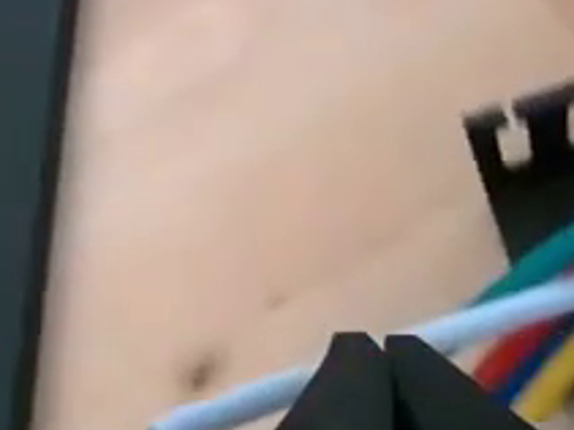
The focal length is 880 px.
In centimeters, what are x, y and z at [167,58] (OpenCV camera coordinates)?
(-3.3, -4.3, 24.2)

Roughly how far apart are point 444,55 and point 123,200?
0.090m

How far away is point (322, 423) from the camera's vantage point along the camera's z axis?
0.257 feet

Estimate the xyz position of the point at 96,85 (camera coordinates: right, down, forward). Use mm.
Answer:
(-53, -36, 247)

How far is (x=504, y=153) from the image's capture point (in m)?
0.193

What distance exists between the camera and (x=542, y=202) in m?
0.186

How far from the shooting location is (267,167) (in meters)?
0.222

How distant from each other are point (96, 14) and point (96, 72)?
1.9cm

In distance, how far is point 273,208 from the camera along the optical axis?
218mm

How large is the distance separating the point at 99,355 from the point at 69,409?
0.049 ft

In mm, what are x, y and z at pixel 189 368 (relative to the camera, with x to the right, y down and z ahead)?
(-23, 37, 212)

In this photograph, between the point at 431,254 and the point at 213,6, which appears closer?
the point at 431,254

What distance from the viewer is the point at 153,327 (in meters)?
0.218

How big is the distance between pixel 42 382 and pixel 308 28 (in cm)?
11.4

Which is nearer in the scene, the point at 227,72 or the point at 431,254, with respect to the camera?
the point at 431,254

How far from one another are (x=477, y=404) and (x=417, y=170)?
130 mm

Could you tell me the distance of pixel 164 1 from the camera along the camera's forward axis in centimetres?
24.9

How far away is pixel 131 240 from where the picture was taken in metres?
0.228

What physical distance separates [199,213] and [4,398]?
6.7cm

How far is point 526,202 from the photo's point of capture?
0.188 m
